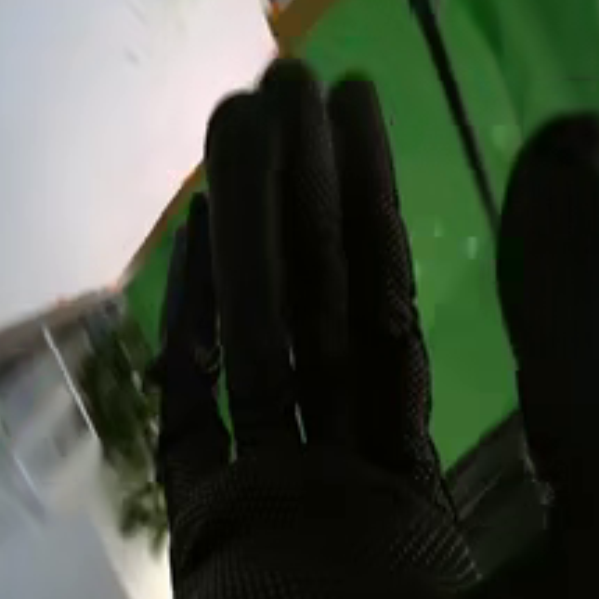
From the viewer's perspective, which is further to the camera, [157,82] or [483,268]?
[483,268]

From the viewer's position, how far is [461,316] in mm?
1320

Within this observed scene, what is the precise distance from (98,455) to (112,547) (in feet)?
1.539

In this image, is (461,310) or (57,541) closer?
(461,310)

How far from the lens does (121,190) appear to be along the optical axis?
33.8 cm

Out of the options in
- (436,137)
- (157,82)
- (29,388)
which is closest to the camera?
(157,82)

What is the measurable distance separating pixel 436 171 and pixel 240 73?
43.14 inches

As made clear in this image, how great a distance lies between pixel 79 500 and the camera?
251.6 cm

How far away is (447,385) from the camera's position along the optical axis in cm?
135.3

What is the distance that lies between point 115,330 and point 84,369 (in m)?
0.309

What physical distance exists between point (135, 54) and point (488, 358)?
1461 millimetres

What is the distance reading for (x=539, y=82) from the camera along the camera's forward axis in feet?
3.559

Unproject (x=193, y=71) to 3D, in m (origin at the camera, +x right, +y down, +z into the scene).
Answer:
(-0.100, -0.121, 0.297)

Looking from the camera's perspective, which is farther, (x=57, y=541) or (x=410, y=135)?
(x=57, y=541)

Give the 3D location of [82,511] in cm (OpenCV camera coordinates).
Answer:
(-174.6, 95.8, 252.8)

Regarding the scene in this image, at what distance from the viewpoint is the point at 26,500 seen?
248.0cm

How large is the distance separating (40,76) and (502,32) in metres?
1.332

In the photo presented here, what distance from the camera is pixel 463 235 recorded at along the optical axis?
4.198ft

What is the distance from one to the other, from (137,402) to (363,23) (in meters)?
2.844

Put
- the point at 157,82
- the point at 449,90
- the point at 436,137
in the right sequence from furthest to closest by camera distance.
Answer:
1. the point at 436,137
2. the point at 449,90
3. the point at 157,82

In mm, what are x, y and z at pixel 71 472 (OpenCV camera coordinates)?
(-1765, 751, 2433)

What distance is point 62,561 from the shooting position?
2551 mm

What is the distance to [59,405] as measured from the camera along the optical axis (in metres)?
2.405
